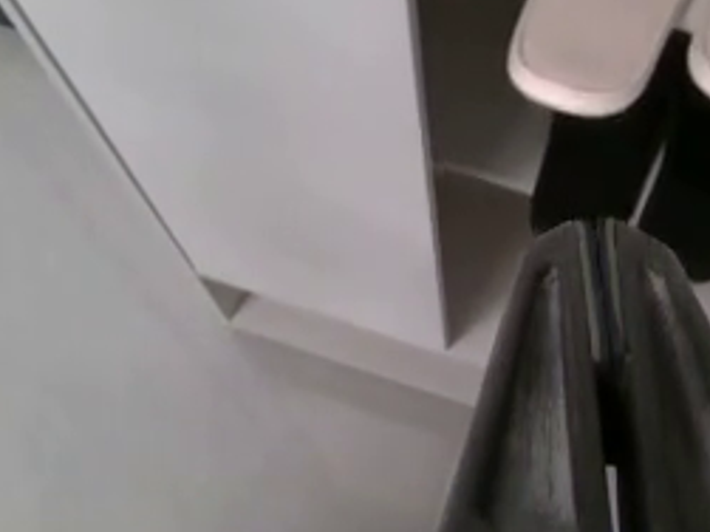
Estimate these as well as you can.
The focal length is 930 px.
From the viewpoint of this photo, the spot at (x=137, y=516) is 111.6 cm away.
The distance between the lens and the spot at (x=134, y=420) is 115.6 cm.
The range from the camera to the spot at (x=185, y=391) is 115.3 cm.
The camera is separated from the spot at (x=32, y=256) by 127.0 cm.
